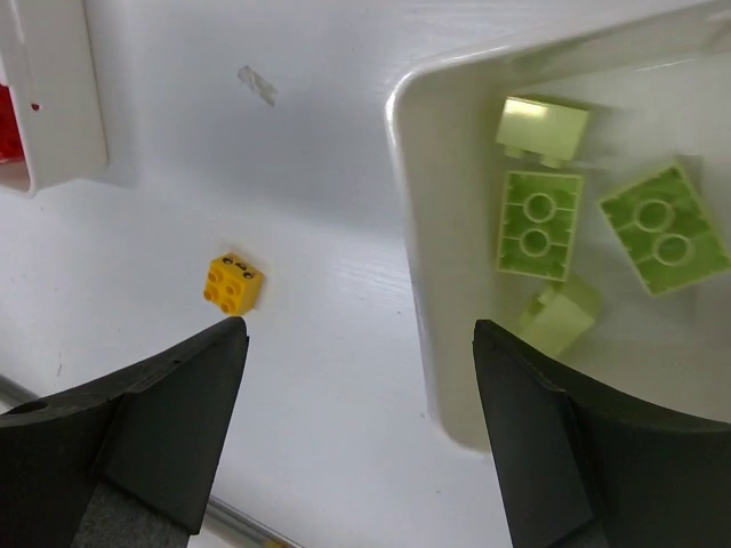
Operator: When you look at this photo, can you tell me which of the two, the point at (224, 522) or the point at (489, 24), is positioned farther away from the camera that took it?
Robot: The point at (224, 522)
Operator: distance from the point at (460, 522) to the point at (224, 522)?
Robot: ~26.4 cm
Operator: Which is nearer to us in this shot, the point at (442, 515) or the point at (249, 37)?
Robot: The point at (249, 37)
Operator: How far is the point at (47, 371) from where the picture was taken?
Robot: ~51.0 cm
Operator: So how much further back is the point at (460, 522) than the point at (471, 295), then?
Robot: ~11.7 cm
